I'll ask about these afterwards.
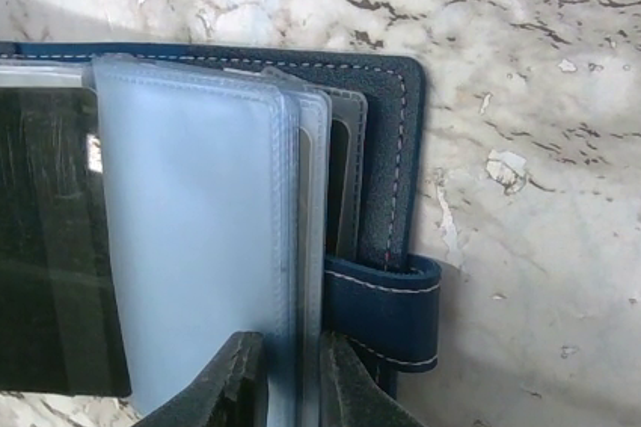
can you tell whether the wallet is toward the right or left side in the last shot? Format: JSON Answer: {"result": "left"}
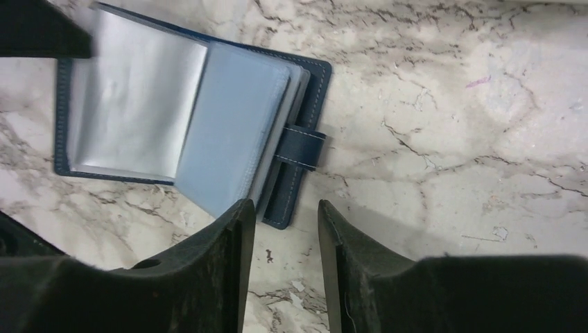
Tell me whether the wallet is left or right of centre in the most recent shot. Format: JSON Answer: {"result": "left"}
